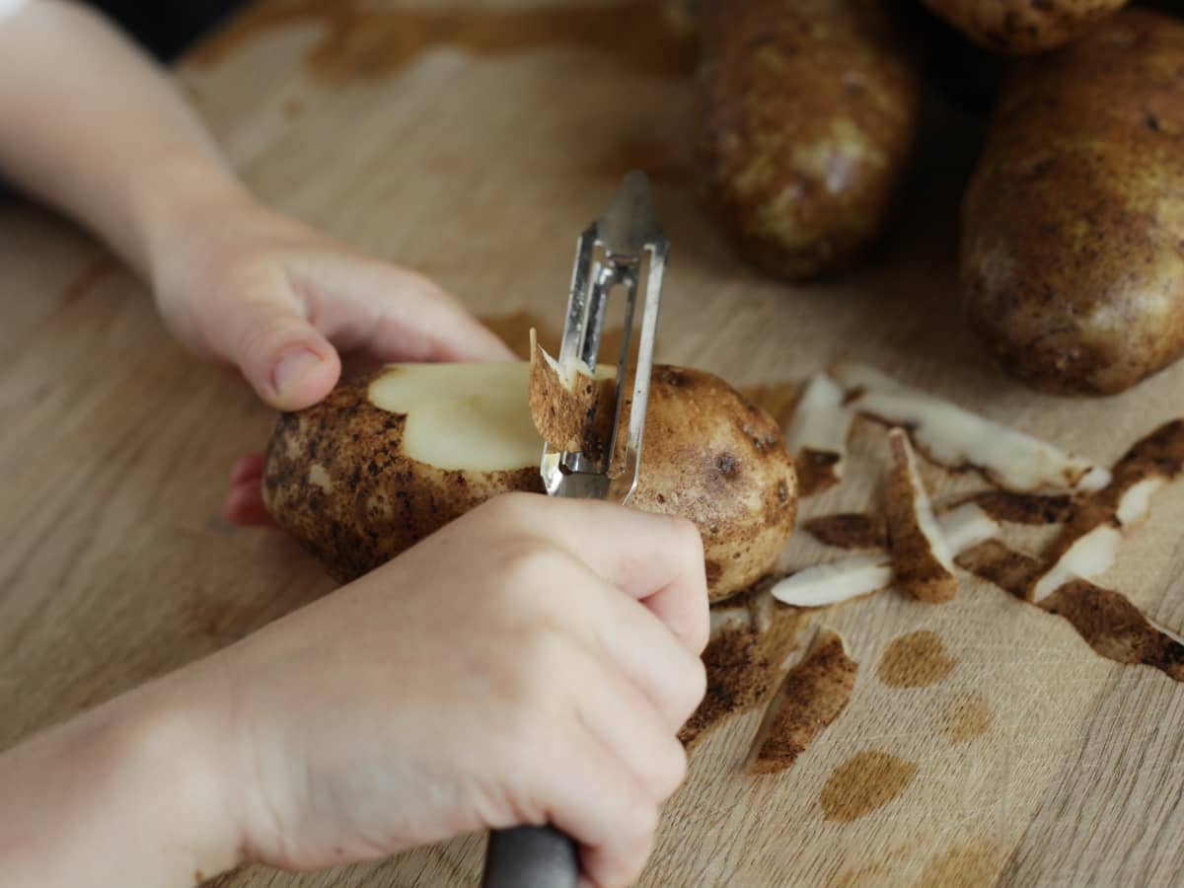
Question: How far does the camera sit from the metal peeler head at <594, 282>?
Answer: That's 40.4 centimeters.

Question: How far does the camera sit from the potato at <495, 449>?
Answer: That's 38.4 centimeters.

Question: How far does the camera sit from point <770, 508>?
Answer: That's 39.2 centimeters.

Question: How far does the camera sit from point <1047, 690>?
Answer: That's 39.0 centimeters.

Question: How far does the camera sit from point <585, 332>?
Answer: That's 39.3 centimeters.

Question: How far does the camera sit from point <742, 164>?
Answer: That's 48.0 centimeters.

